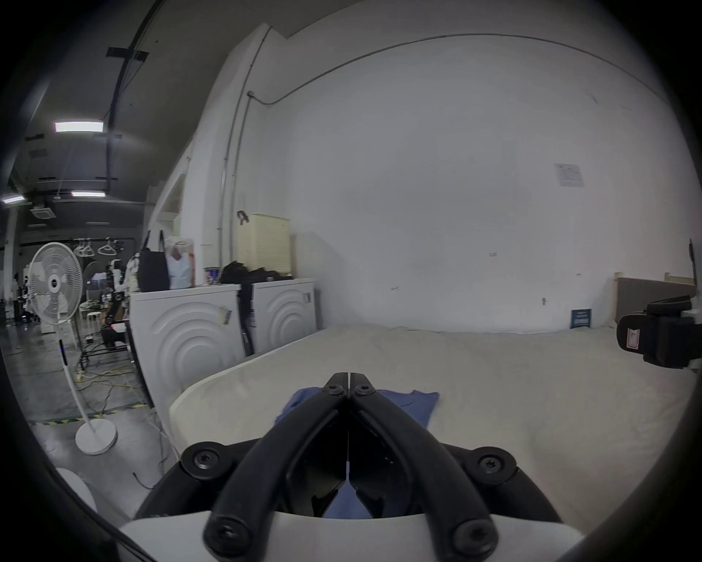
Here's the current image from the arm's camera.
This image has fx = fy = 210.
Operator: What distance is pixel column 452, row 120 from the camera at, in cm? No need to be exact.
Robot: around 107 centimeters
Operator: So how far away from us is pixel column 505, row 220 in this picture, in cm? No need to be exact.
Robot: around 100 centimeters
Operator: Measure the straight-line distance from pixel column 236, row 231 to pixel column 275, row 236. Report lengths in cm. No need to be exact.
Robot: around 67 centimeters
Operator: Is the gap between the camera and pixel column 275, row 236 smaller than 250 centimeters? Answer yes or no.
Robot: yes
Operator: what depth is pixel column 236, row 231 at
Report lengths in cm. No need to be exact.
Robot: around 185 centimeters
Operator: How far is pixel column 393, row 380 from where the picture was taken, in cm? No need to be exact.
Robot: around 64 centimeters
